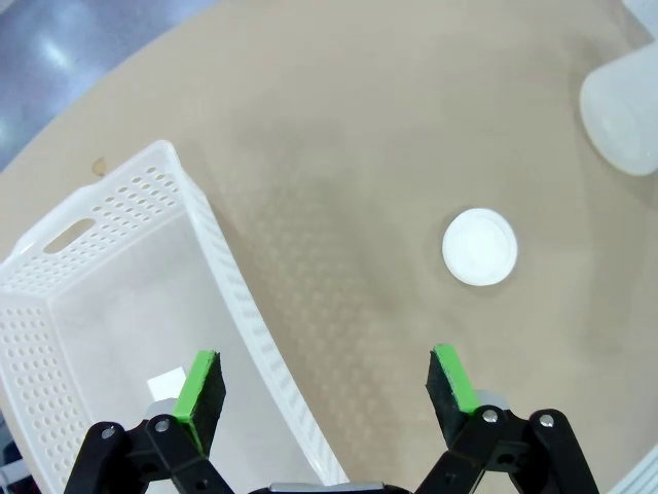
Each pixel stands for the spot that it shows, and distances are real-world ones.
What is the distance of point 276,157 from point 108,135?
169 millimetres

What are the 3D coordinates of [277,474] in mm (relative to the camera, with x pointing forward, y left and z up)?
(242, 38, -165)

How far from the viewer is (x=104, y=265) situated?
0.271 m

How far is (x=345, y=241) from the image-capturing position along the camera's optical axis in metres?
0.264

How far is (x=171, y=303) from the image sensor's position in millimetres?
263

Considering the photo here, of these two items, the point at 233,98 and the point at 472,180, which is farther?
the point at 233,98

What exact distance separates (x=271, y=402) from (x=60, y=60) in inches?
80.48

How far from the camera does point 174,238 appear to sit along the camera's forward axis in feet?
0.884

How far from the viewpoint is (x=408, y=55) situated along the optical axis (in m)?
0.282

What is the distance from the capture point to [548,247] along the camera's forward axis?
25.3cm

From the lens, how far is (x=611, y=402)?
23.1cm

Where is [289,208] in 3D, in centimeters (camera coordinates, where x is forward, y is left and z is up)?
(27.0, 2.8, 3.3)

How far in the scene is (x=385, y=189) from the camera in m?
0.267

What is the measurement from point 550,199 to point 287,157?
8.29 inches

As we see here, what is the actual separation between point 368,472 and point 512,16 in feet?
1.396

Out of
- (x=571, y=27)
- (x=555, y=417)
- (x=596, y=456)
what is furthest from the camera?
(x=571, y=27)

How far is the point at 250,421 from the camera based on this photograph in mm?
249

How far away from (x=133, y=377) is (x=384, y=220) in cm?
23.1

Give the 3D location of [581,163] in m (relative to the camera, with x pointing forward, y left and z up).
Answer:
(0.260, -0.216, 0.077)

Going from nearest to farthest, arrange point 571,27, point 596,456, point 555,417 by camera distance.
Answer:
point 555,417 → point 596,456 → point 571,27

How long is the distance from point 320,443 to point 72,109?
0.387 m

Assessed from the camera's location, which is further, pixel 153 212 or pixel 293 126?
pixel 293 126
